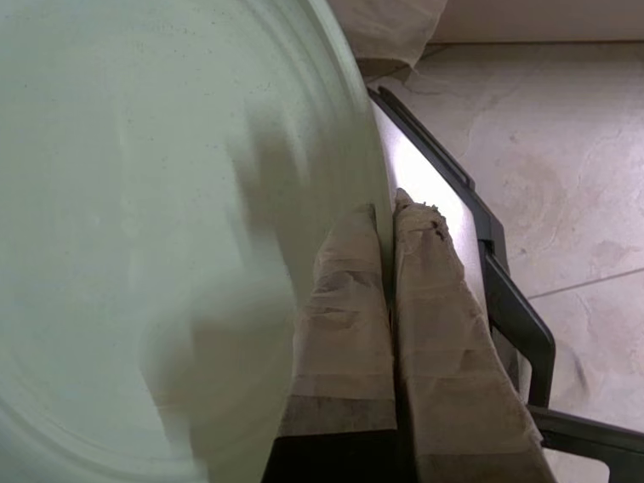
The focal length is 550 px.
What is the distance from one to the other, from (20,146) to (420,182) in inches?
12.96

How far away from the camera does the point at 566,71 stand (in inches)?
23.95

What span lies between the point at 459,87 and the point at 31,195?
0.573 meters

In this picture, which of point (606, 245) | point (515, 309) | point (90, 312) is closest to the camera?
point (90, 312)

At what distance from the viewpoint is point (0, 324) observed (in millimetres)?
208

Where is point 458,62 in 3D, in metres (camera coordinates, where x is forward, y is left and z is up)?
(0.665, -0.167, 0.219)

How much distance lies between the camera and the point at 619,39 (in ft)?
1.817

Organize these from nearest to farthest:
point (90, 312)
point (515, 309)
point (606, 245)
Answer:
point (90, 312) < point (515, 309) < point (606, 245)

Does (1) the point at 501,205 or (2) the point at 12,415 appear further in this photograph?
(1) the point at 501,205

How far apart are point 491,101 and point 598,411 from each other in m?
0.390

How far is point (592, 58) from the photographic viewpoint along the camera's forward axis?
1.948 ft

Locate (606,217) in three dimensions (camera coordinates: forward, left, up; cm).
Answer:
(60.7, -32.4, 2.7)

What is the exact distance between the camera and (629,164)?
23.23 inches

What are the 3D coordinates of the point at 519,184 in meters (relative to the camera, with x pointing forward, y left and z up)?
(0.649, -0.238, 0.069)

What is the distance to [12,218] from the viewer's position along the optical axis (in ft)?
0.659

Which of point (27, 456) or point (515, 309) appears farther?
point (515, 309)

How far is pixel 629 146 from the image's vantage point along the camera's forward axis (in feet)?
1.929

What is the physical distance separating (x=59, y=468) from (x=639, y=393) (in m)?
0.618

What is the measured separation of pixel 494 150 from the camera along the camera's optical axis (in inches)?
25.92

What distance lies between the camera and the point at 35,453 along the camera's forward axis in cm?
20.3

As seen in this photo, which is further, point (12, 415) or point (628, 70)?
point (628, 70)

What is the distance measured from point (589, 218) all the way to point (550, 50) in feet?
0.642

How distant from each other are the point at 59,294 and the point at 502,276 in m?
0.357
